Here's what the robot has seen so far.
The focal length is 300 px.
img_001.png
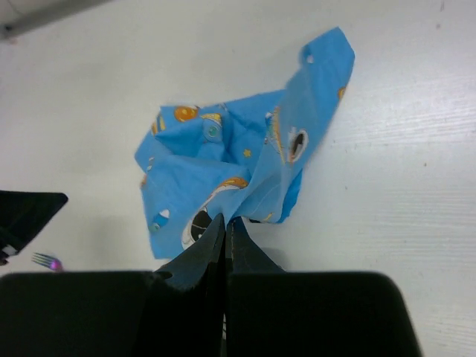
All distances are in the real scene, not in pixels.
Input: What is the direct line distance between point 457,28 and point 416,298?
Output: 30.0 cm
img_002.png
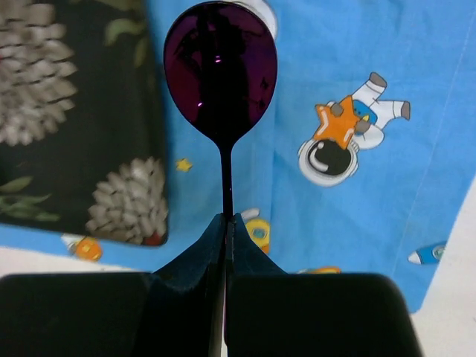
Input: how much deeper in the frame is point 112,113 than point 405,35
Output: 4.7 cm
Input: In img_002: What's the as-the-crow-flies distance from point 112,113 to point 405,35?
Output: 18.7 cm
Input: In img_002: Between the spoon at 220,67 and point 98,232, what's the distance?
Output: 18.9 cm
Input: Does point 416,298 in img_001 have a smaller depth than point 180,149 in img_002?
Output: No
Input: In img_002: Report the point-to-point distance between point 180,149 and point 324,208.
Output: 11.3 cm
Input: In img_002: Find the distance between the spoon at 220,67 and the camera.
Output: 11.1 cm
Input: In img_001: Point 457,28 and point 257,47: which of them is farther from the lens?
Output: Point 257,47
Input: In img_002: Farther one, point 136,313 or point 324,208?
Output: Point 324,208
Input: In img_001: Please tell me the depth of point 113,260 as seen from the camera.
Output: 49.7 cm
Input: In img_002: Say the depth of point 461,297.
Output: 22.6 cm
